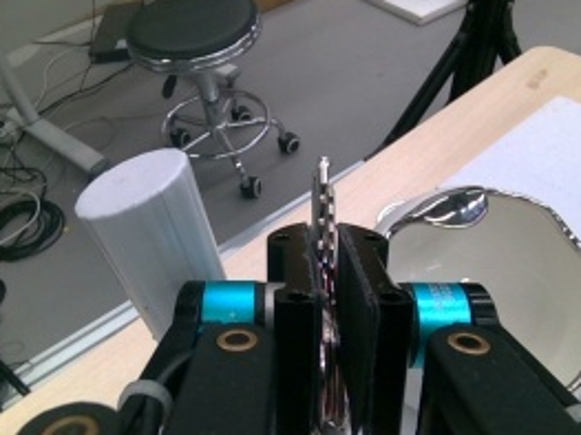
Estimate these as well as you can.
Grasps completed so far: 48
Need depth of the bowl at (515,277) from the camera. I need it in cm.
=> It's roughly 28.8 centimeters from the lens.
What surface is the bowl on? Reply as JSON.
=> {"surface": "light wooden table"}
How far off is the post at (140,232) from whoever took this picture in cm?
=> Looks like 7.6 centimeters.
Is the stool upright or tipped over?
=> Upright
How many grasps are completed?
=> 48 grasps
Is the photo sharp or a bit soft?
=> A bit soft and grainy
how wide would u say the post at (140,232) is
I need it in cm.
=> The post at (140,232): about 1.8 centimeters.
